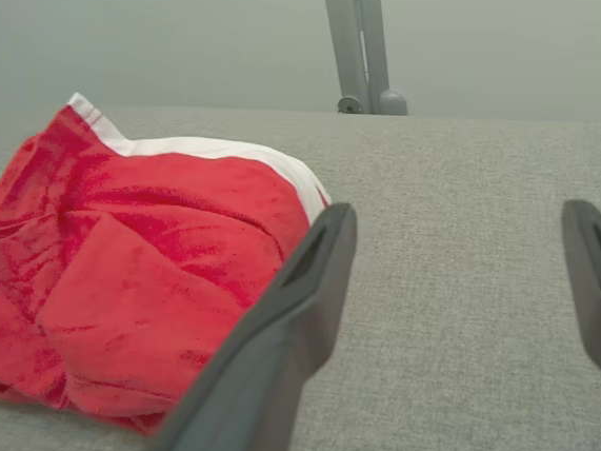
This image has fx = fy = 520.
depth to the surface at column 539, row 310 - 22.8 cm.
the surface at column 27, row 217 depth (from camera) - 25.6 cm.
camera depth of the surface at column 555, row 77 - 54.4 cm.
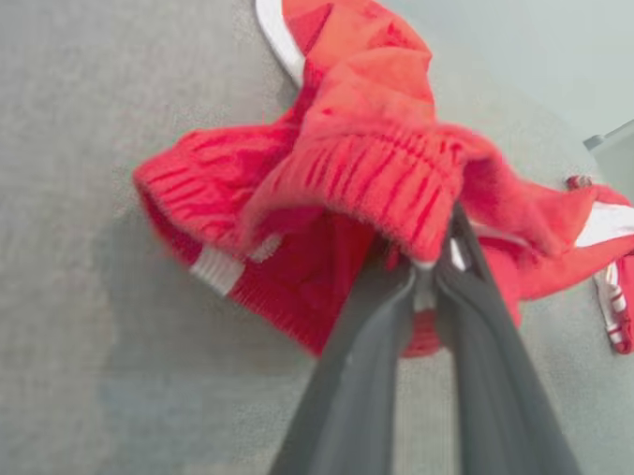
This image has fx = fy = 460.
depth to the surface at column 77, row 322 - 17.7 cm.
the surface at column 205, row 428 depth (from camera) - 18.9 cm.
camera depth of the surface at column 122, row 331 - 18.3 cm.
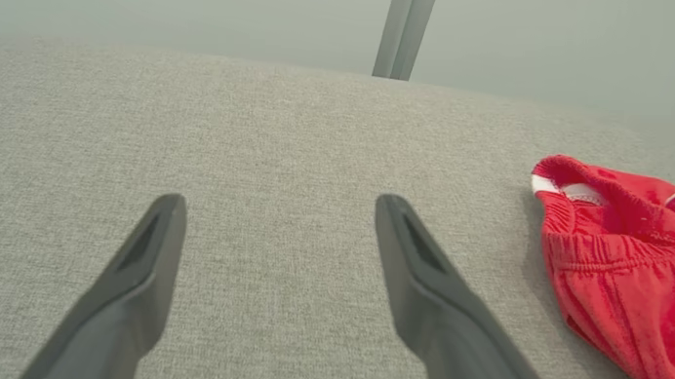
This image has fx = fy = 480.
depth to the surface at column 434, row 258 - 9.4 cm.
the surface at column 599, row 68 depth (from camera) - 79.6 cm.
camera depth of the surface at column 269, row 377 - 18.6 cm.
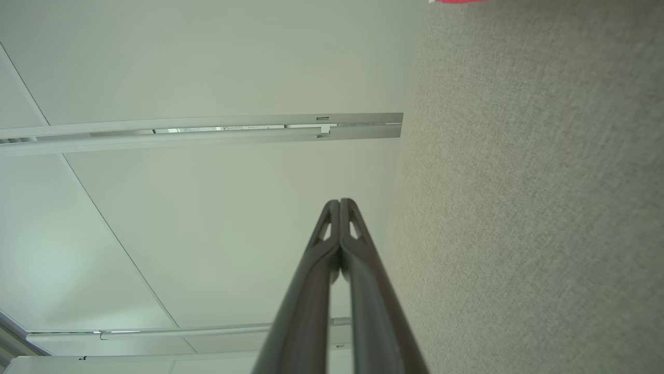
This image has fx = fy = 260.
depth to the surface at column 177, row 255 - 80.8 cm.
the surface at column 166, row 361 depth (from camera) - 112.1 cm.
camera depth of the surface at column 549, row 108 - 13.7 cm.
